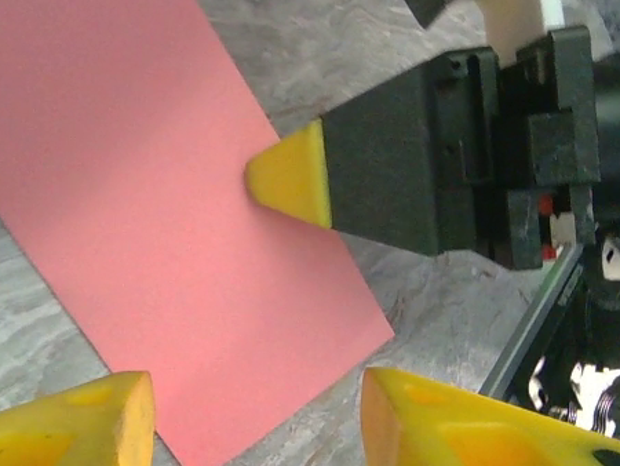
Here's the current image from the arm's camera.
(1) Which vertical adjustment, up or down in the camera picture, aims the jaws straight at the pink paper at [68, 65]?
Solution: Go up to aim at the pink paper at [68, 65].
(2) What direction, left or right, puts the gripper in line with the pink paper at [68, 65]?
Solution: Pretty sure it's left.
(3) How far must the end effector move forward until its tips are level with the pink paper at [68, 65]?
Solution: It's 13.1 cm.
